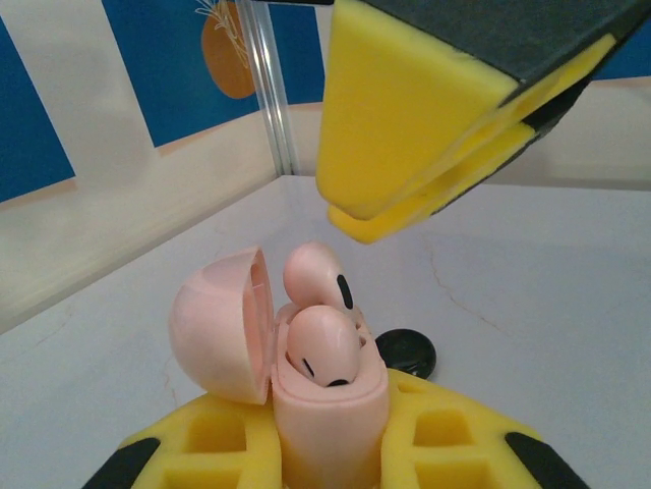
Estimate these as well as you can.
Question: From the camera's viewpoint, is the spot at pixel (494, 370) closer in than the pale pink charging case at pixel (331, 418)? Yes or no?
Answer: no

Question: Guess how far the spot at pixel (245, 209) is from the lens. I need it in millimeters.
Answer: That's 670 millimeters.

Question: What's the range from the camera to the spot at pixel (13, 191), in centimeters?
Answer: It's roughly 46.7 centimeters from the lens.

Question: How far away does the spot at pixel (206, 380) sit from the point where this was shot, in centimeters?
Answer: Its depth is about 6.9 centimeters.

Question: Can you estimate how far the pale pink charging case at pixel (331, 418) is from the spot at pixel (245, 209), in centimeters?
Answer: I get 62.5 centimeters.

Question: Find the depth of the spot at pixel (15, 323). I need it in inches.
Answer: Approximately 18.9 inches.

